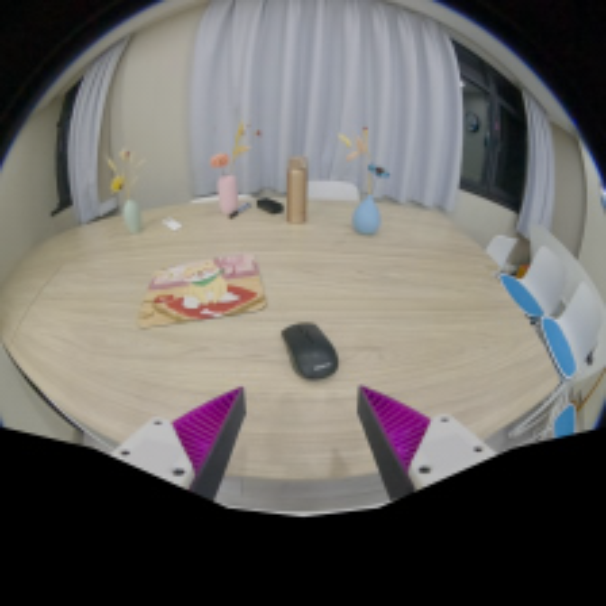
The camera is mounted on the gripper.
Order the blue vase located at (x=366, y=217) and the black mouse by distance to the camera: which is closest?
black mouse
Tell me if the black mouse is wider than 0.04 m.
yes
